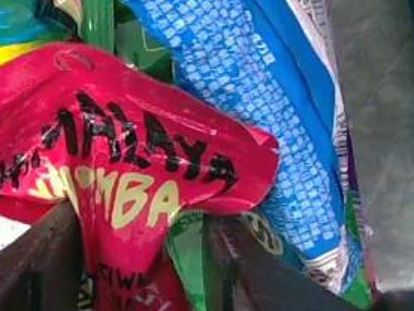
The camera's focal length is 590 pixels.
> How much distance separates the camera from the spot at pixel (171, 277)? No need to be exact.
136 millimeters
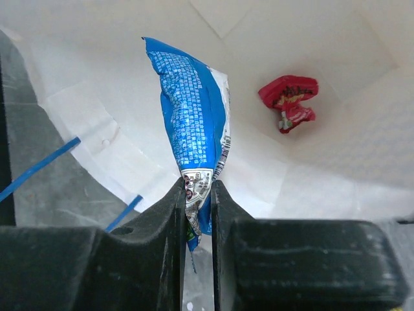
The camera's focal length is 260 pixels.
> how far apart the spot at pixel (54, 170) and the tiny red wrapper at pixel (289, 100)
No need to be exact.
297 millimeters
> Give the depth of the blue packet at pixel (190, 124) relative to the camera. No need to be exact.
125 millimeters
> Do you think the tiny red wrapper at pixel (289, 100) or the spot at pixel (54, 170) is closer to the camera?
The spot at pixel (54, 170)
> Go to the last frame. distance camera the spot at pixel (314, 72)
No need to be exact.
361 millimeters
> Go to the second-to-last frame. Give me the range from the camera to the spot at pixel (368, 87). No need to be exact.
231 millimeters
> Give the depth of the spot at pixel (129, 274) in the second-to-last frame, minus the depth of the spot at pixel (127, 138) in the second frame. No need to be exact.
-141 millimeters
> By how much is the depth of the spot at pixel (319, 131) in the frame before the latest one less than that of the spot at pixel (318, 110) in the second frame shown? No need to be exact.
224 millimeters
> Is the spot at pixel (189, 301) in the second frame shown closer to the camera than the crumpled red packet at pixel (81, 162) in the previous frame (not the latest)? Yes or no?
No
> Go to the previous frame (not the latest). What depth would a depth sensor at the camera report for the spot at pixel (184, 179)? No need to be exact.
124 millimeters
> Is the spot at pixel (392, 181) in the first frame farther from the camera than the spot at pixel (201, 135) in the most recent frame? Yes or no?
Yes
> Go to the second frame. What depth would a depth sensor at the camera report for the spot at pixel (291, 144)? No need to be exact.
383 millimeters
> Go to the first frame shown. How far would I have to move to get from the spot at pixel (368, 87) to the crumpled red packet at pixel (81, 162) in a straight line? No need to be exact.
142 millimeters
